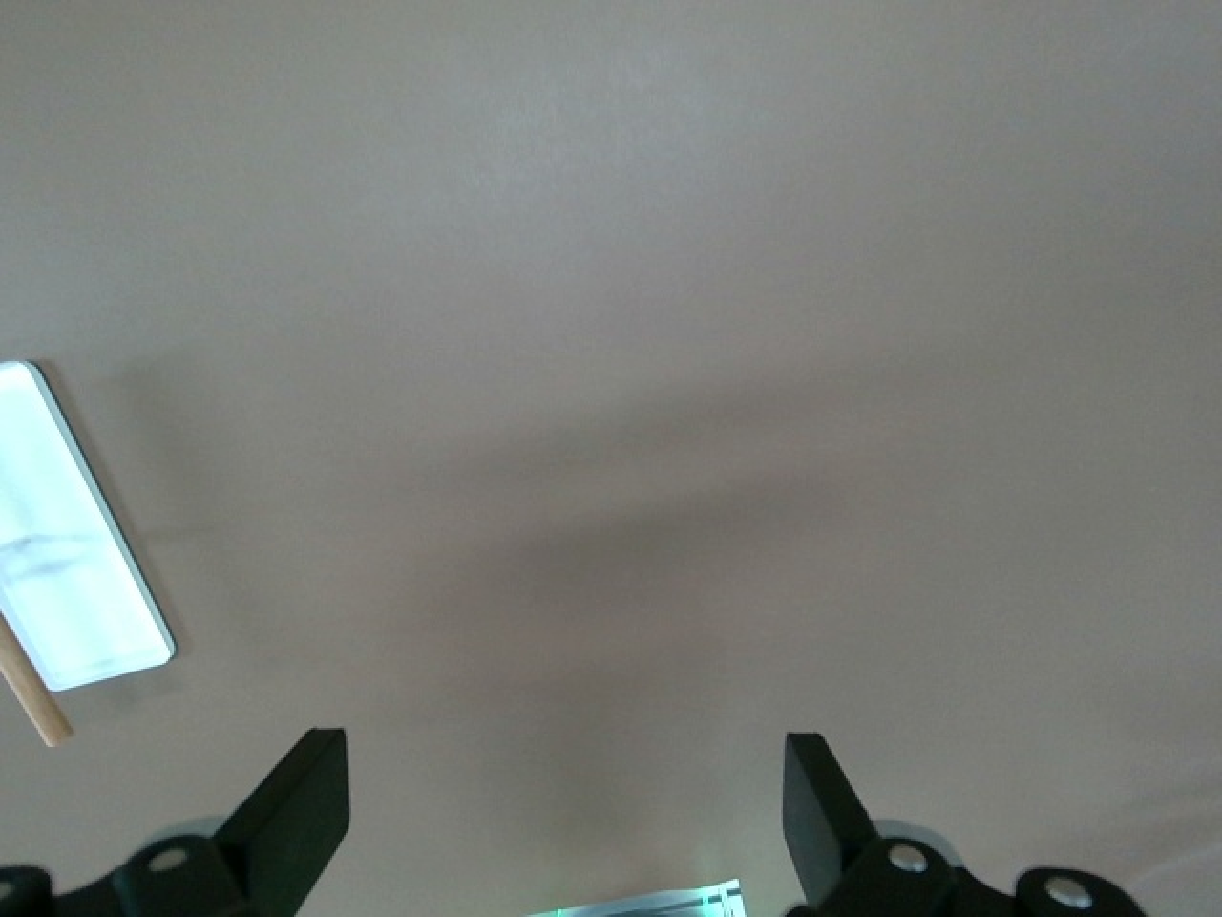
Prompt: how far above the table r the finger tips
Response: 0.367 metres

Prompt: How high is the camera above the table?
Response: 0.507 metres

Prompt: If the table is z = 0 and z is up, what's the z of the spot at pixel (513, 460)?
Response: 0.000 metres

